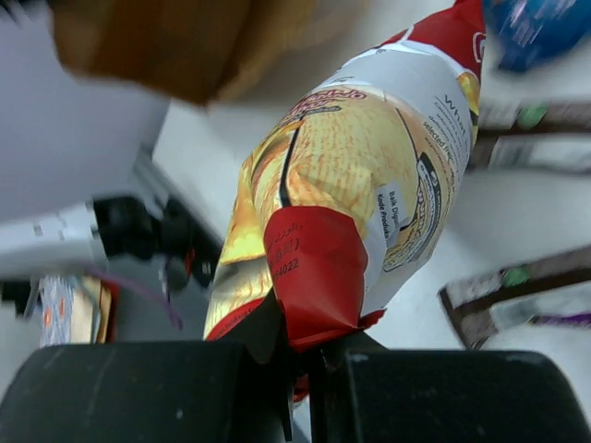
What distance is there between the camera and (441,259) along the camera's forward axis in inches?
13.05

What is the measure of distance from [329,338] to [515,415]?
0.05 m

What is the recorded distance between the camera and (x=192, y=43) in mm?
374

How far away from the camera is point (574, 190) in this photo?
269 millimetres

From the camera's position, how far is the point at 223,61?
1.330 feet

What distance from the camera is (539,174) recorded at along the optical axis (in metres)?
0.29

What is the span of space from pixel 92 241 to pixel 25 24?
0.38 metres

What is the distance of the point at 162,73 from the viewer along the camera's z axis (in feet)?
1.22

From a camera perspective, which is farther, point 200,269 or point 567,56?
point 200,269

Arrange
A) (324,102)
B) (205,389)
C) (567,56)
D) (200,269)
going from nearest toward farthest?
(205,389), (324,102), (567,56), (200,269)

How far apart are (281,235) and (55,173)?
0.77m

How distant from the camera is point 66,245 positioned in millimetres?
459

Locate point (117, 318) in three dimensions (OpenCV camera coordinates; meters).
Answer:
(-0.383, 0.189, 0.745)

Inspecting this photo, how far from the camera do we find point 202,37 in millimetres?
376

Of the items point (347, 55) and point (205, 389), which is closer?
point (205, 389)

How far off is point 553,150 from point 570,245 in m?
0.07

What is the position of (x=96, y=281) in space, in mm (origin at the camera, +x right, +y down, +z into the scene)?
(-427, 113, 745)
